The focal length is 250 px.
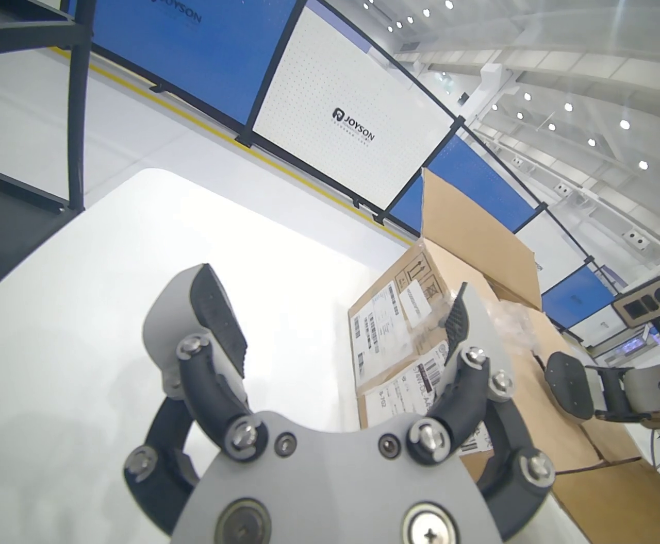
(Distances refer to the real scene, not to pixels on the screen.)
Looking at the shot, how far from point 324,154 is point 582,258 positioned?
348.1cm

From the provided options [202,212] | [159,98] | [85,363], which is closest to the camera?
[85,363]

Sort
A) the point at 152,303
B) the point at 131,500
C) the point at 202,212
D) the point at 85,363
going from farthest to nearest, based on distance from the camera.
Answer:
1. the point at 202,212
2. the point at 152,303
3. the point at 85,363
4. the point at 131,500

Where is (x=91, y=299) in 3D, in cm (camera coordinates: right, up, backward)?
(-21.5, -2.4, -20.3)

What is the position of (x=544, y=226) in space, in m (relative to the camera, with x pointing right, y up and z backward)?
(2.348, 0.513, -2.706)

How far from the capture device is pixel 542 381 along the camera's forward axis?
0.659 ft

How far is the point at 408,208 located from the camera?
2.561 metres

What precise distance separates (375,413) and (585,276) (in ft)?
14.468

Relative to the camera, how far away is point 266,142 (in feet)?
6.930

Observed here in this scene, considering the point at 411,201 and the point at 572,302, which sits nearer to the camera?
the point at 411,201

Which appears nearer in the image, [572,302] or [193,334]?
[193,334]

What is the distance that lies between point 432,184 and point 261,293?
0.273 meters

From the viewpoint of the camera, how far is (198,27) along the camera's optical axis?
62.17 inches

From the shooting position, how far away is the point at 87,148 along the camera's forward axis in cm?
112.5

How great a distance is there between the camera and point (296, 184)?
2130mm

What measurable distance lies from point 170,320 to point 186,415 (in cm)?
3.0

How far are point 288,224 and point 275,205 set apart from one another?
0.641 feet

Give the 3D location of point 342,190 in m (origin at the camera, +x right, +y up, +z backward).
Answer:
(0.045, 0.798, -2.430)

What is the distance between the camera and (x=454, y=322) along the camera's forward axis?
10.9 cm

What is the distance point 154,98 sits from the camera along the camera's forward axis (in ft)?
5.755

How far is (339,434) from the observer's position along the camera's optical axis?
0.059 m

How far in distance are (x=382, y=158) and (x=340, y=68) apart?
0.777 meters

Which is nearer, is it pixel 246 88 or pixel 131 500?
pixel 131 500
